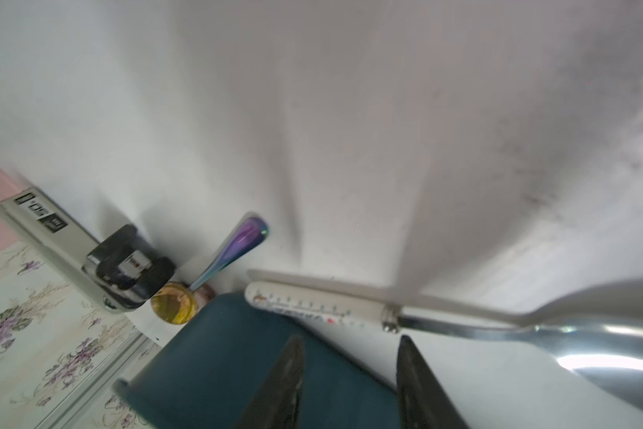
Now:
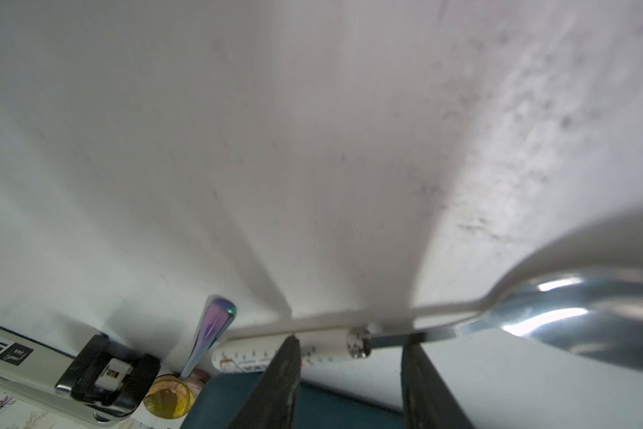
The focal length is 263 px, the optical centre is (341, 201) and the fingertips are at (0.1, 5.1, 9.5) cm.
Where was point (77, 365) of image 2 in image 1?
[107, 245]
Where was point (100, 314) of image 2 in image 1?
[137, 205]
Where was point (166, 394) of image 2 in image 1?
[171, 299]
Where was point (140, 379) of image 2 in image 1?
[154, 277]
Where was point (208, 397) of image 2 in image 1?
[208, 316]
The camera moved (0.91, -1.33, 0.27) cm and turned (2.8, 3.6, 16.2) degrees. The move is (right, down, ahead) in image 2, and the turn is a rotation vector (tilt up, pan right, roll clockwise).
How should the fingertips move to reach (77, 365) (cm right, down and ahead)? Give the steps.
In image 1: (107, 245)
Lens distortion: small, but non-square pixels can throw off triangulation
Depth ~ 16.5 cm
Right of the camera ~ -16.6 cm
Down from the camera ~ 9.6 cm
From the fingertips = (right, down, depth) - fingertips = (-16.6, 9.6, 16.5) - (0.1, 5.1, 9.5) = (-16.7, 4.5, 7.0) cm
Between the fingers? no
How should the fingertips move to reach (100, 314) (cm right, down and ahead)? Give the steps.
In image 1: (137, 205)
Lens distortion: small, but non-square pixels can throw off triangulation
Depth ~ 14.2 cm
Right of the camera ~ -13.1 cm
Down from the camera ~ 5.7 cm
From the fingertips = (right, down, depth) - fingertips = (-13.1, 5.7, 14.2) - (0.1, 5.1, 9.5) = (-13.2, 0.6, 4.7) cm
Between the fingers? no
